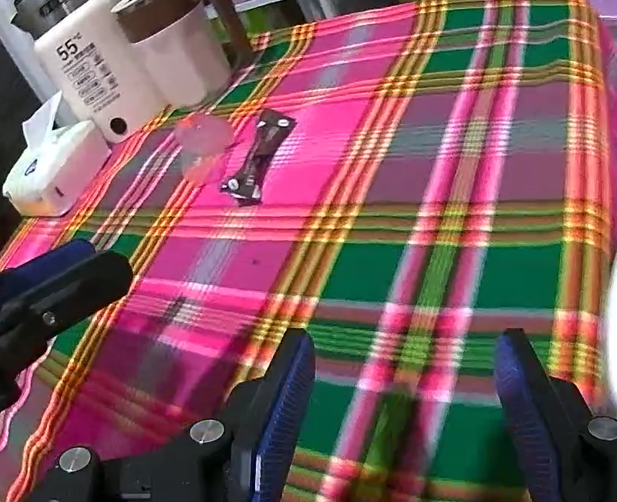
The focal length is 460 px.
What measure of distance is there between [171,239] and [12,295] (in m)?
0.140

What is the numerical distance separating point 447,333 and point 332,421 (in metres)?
0.059

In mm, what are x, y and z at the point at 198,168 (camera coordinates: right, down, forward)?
(-90, -64, 361)

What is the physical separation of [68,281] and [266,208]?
6.18 inches

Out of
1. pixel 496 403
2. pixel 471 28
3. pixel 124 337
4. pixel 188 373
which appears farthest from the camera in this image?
pixel 471 28

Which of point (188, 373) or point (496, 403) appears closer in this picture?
point (496, 403)

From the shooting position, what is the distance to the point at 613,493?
0.175 feet

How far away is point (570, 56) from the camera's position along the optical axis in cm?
25.9

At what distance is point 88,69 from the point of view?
1.412 ft

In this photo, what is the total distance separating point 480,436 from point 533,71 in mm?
240

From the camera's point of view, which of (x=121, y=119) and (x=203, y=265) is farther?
(x=121, y=119)

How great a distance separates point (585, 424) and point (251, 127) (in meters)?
0.339

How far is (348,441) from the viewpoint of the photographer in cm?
17.1

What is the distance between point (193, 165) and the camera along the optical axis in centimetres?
36.8

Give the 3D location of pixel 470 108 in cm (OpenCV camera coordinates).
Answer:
(9.9, -8.9, 26.6)

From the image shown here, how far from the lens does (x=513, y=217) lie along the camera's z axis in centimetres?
20.2

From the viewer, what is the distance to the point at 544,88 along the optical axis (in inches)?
9.82

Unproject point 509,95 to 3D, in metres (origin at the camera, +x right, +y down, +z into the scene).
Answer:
(0.123, -0.098, 0.259)

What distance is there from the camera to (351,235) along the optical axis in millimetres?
242

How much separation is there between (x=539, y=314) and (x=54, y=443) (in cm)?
27.9

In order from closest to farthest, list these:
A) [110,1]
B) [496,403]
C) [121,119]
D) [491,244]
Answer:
[496,403], [491,244], [110,1], [121,119]

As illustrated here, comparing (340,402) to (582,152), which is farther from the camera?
(582,152)

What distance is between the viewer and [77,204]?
0.433 m
